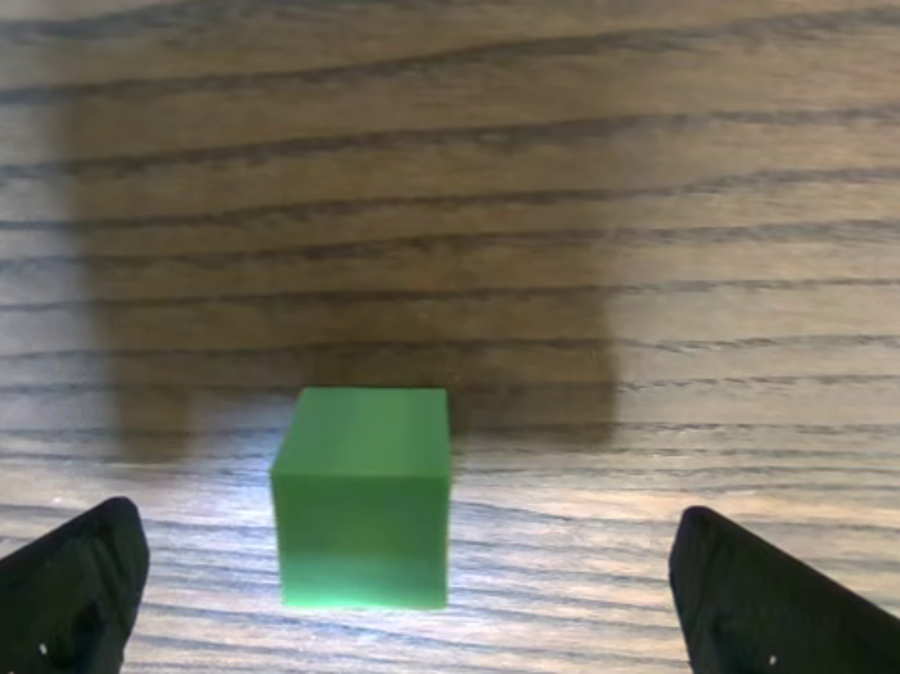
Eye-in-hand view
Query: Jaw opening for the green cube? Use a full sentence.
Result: In reality, the green cube is 3 cm wide.
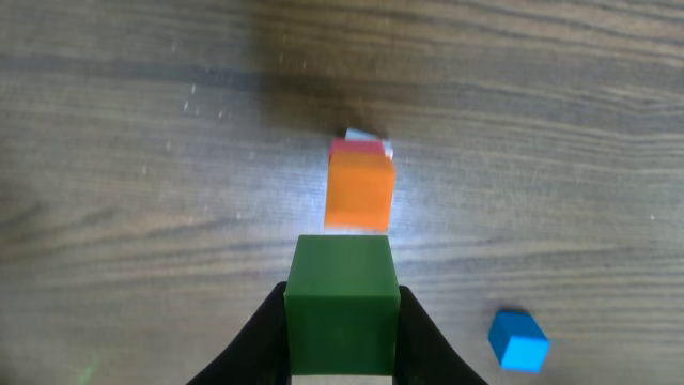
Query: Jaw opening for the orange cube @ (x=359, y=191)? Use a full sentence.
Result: In reality, the orange cube @ (x=359, y=191) is 3 cm wide.
